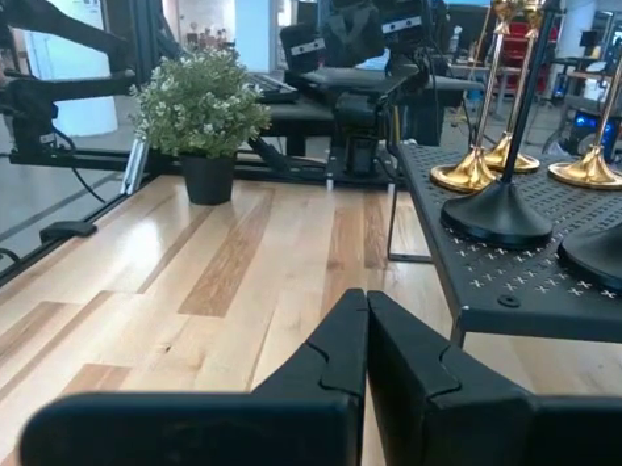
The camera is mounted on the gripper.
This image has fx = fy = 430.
Of the two, the point at x=193, y=68 and the point at x=255, y=189, which one is farther back?
the point at x=255, y=189
How much more depth does the point at x=67, y=376 have than the point at x=510, y=272?
approximately 10.9 centimeters
From where the camera is, is the point at x=456, y=100 the more distant one compared to the point at x=392, y=366?
yep
Find the depth of the point at x=257, y=184.
approximately 76.1 centimeters
